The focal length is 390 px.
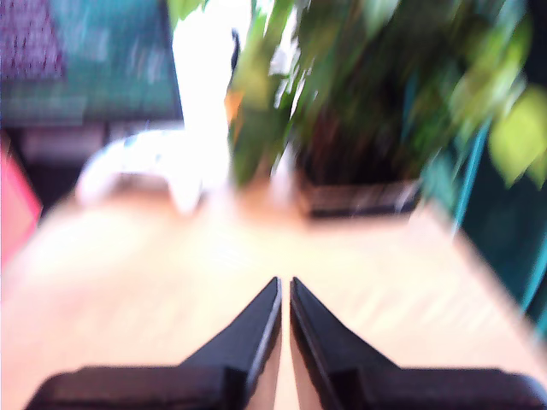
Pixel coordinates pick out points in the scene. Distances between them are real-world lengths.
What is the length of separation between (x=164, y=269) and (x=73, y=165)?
0.990ft

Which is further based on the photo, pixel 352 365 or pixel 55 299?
pixel 55 299

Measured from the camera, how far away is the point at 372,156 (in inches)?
18.67

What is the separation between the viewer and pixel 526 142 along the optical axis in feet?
1.133

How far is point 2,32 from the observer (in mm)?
351

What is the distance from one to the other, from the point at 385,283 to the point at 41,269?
346 mm

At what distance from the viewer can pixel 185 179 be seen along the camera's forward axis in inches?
18.34

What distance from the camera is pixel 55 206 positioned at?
1.651 feet

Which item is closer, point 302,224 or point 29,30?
point 29,30

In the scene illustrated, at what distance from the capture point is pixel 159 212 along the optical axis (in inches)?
19.11

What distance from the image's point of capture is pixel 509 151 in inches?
14.16

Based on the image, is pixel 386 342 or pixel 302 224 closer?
pixel 386 342

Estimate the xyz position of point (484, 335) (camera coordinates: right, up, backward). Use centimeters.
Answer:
(16.7, -10.6, -31.8)

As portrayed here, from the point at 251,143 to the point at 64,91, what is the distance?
0.649 feet

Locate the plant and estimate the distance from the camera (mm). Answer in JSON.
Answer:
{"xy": [376, 95], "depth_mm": 426}

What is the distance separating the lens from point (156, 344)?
32.1 cm

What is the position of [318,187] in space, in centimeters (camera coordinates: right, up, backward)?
(4.8, 2.1, -47.0)

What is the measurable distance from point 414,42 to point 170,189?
0.345 m
